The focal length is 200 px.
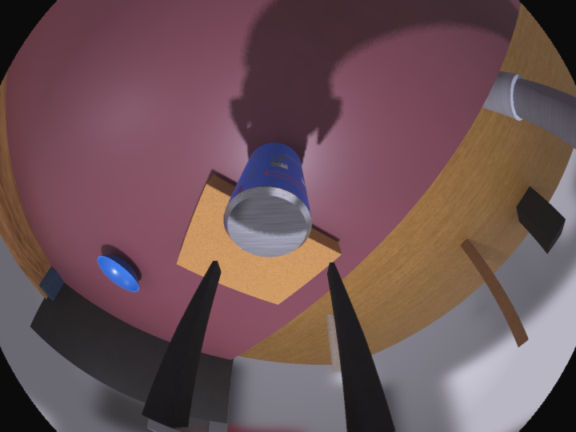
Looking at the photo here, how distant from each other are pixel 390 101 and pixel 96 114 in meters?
0.42

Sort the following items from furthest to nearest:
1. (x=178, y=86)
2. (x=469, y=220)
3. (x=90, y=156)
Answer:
(x=469, y=220), (x=90, y=156), (x=178, y=86)

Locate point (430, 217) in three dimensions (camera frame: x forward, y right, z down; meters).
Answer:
(1.355, 1.193, 0.010)

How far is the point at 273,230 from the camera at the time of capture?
141mm

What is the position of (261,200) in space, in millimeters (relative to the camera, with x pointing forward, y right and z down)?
(126, -17, -10)

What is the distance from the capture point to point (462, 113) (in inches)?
7.03

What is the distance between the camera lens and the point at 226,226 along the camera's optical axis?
0.462ft

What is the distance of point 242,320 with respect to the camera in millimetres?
496

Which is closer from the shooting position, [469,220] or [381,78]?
[381,78]

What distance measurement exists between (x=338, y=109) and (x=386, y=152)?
0.09m

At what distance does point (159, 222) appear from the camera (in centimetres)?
29.0

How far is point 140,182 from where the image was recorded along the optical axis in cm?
24.3

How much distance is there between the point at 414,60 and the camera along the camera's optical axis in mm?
150

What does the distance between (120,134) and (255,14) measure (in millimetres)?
241

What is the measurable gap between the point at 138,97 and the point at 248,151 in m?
0.17

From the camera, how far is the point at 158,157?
0.733 feet

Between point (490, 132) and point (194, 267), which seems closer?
point (194, 267)
